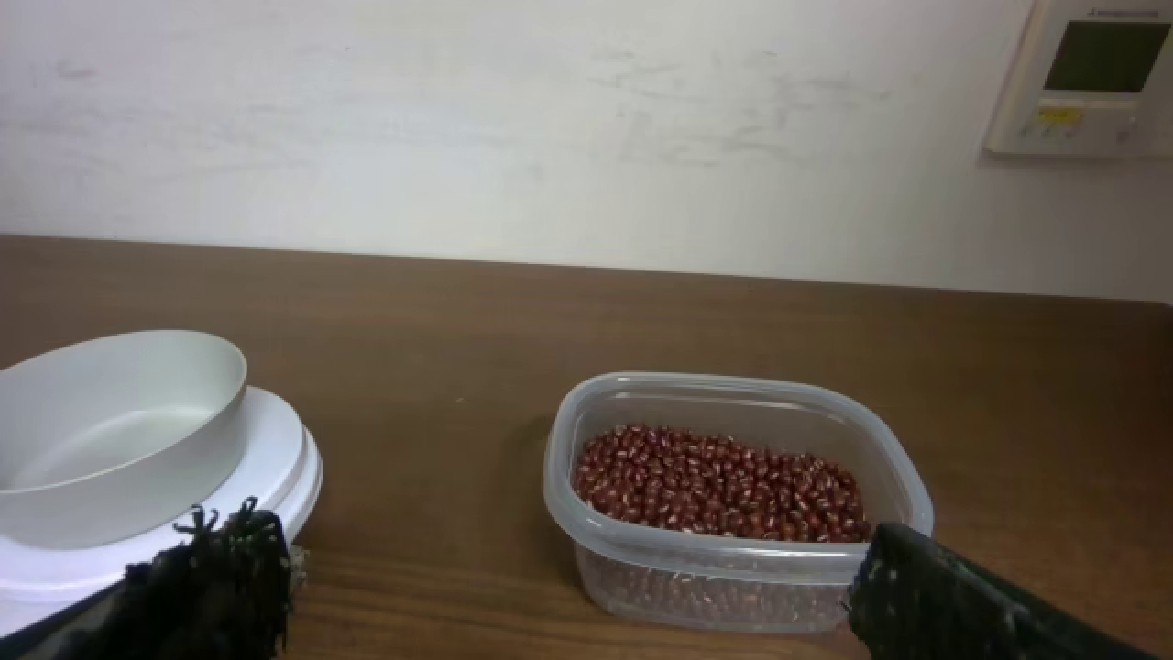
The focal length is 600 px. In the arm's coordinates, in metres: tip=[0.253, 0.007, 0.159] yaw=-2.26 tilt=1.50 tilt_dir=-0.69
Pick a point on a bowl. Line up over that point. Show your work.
Bowl: at (120, 439)
Where the gripper would land: below the picture
Error right in the picture ≈ -0.238 m
Error up in the picture ≈ 0.173 m
Picture right, in the arm's axes = (cos(yaw), sin(yaw)) = (cos(-2.26), sin(-2.26)) = (-0.636, -0.772)
Picture up, in the arm's axes = (-sin(yaw), cos(yaw)) = (0.772, -0.636)
Move = error right * picture right + error up * picture up = -0.238 * (-0.636, -0.772) + 0.173 * (0.772, -0.636) = (0.285, 0.074) m
New position = tip + move = (0.253, 0.007) + (0.285, 0.074) = (0.538, 0.081) m
Length of the move = sqrt(0.285^2 + 0.074^2) = 0.294 m
Lined up already (within 0.02 m)? 0.294 >= 0.02, so no
